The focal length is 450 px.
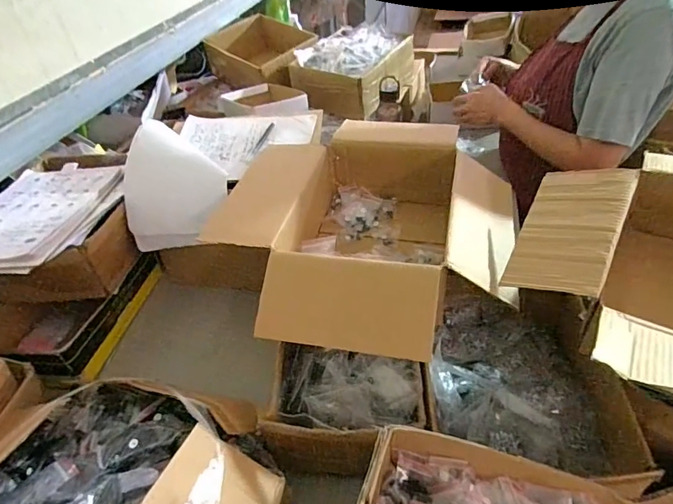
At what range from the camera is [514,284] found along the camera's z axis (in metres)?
0.59

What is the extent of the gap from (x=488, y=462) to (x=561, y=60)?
0.85m

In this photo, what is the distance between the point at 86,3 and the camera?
1.01 meters

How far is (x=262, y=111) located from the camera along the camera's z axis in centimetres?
112.1

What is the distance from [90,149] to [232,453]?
0.86 meters

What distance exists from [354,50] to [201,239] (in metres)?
0.84

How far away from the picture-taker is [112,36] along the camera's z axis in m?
1.09

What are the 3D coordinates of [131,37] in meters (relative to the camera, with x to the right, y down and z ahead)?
(-0.524, -0.550, 1.153)

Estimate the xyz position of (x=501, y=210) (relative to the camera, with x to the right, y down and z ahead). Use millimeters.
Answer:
(276, -70, 753)

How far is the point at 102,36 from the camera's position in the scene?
1.06 metres

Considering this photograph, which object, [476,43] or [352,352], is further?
[476,43]

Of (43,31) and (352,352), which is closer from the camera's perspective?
(352,352)

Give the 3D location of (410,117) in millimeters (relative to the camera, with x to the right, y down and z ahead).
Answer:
(234, -427, 1432)

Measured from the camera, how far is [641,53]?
2.639ft

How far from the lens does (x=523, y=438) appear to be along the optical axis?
58.5 cm

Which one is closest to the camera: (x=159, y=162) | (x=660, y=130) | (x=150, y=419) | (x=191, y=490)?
(x=191, y=490)

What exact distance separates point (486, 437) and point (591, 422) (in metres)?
0.16

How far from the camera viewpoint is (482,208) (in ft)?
2.39

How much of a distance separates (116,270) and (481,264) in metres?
0.64

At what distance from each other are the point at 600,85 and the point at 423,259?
499 mm

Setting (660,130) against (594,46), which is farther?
(660,130)

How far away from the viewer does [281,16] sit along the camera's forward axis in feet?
6.80

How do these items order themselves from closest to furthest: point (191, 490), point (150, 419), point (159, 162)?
point (191, 490) < point (150, 419) < point (159, 162)
